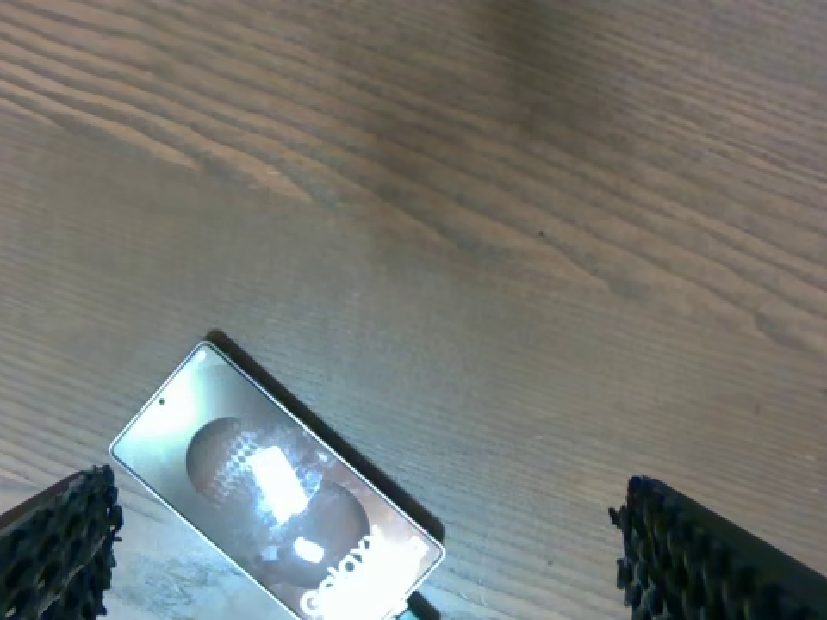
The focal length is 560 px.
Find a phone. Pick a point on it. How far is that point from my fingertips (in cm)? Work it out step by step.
Where the fingertips would meet: at (377, 509), depth ≈ 9.5 cm
Phone: at (214, 446), depth ≈ 27.7 cm
Forward = object depth − fingertip depth = 27.7 − 9.5 = 18.2 cm
Right of the fingertips ≈ -8.3 cm
Down from the fingertips ≈ 3.4 cm
Straight-line distance = √(forward² + right² + down²) = √(18.2² + (-8.3)² + 3.4²) = 20.3 cm
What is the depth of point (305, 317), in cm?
28.7
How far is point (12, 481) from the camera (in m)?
0.285
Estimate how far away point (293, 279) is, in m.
0.287
